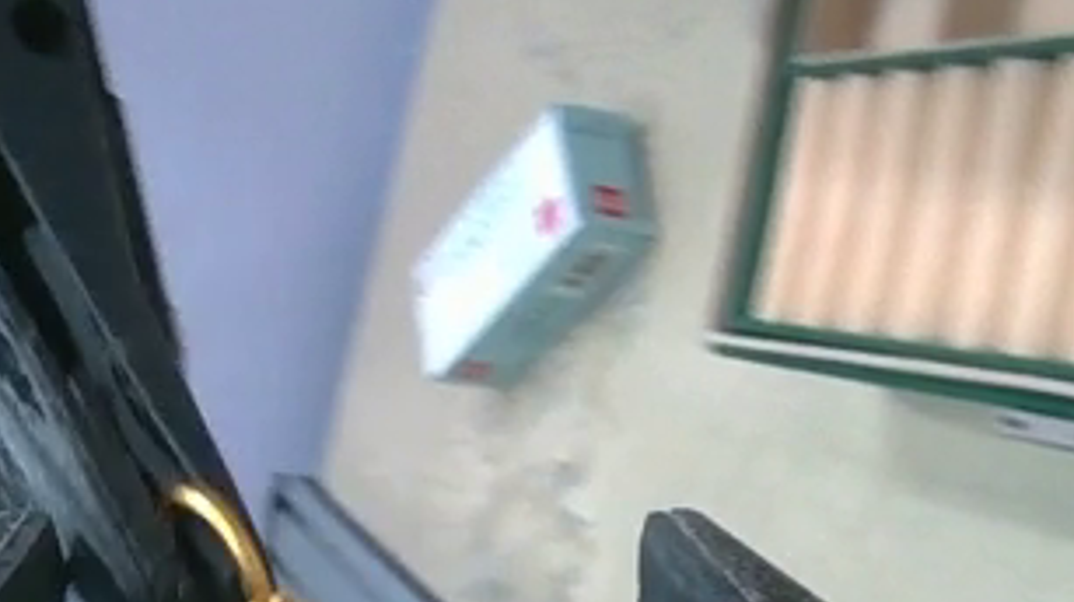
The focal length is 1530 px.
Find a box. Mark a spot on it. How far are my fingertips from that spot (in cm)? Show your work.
Where the fingertips would meet: pixel (347, 541), depth ~ 15.0 cm
Box: pixel (547, 236), depth ~ 53.4 cm
Ahead = object depth - fingertip depth = 53.4 - 15.0 = 38.4 cm
Right of the fingertips ~ 6.6 cm
Down from the fingertips ~ -6.8 cm
Distance = sqrt(ahead**2 + right**2 + down**2) = sqrt(38.4**2 + 6.6**2 + (-6.8)**2) = 39.6 cm
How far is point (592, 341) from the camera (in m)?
0.562
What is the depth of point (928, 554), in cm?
39.6
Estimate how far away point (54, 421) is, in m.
0.154
